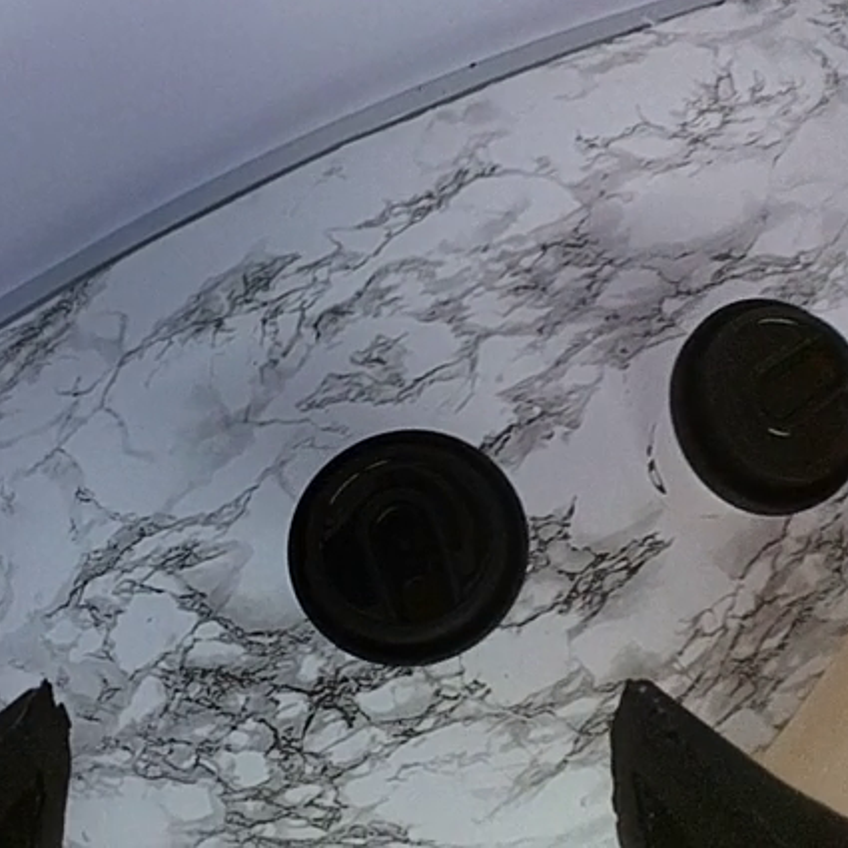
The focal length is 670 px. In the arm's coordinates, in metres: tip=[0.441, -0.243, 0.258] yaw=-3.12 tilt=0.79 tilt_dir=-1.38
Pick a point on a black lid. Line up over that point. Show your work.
Black lid: pixel (769, 410)
Going straight down, the gripper lands at: (406, 664)
Gap right in the image: about 0.143 m
Gap up in the image: about 0.081 m
Image right, in the arm's axes = (cos(yaw), sin(yaw)) = (cos(-3.12), sin(-3.12)) = (-1.000, -0.022)
Image up, in the arm's axes = (-sin(yaw), cos(yaw)) = (0.022, -1.000)
Move = gap right * image right + gap up * image up = 0.143 * (-1.000, -0.022) + 0.081 * (0.022, -1.000) = (-0.141, -0.084) m
Target = tip + move = (0.441, -0.243) + (-0.141, -0.084) = (0.300, -0.327) m
Distance to move = sqrt((-0.141)^2 + (-0.084)^2) = 0.164 m
Already lined up (within 0.02 m)? 0.164 >= 0.02, so no
